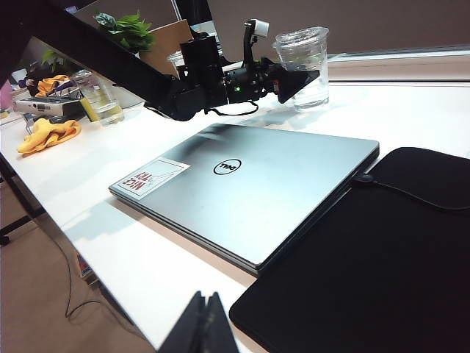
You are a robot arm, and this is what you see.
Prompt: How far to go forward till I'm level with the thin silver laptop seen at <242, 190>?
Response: 0.264 meters.

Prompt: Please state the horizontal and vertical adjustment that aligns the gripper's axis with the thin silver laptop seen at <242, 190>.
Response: 0.008 meters right and 0.139 meters down.

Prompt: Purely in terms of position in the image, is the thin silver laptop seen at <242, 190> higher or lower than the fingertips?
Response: Higher.

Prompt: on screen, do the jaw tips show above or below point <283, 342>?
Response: Above.

